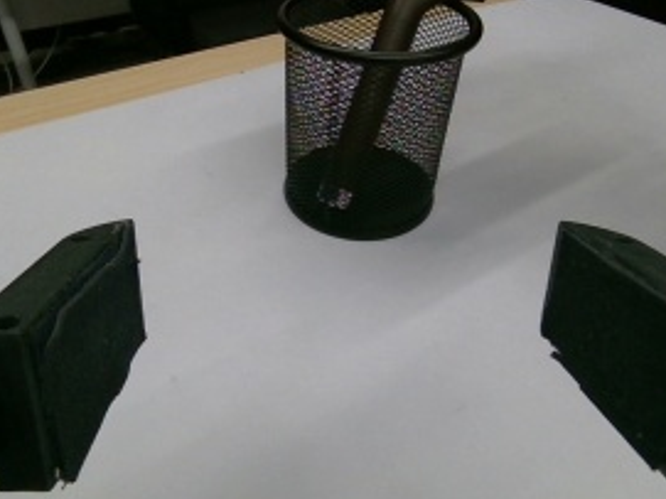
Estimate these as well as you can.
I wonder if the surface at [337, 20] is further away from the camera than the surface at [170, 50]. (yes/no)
No

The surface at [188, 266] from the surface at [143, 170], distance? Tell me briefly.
Estimated: 8.9 centimeters.

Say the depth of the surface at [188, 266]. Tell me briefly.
25.4 centimeters or so.

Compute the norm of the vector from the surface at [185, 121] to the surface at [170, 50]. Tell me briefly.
roughly 80.6 centimeters

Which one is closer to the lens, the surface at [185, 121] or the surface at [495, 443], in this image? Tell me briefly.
Should be the surface at [495, 443].

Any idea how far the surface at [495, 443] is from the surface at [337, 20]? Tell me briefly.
approx 20.6 centimeters

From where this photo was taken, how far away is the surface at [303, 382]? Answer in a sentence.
It's about 21.2 centimeters away.

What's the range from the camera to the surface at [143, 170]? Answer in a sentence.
That's 31.0 centimeters.

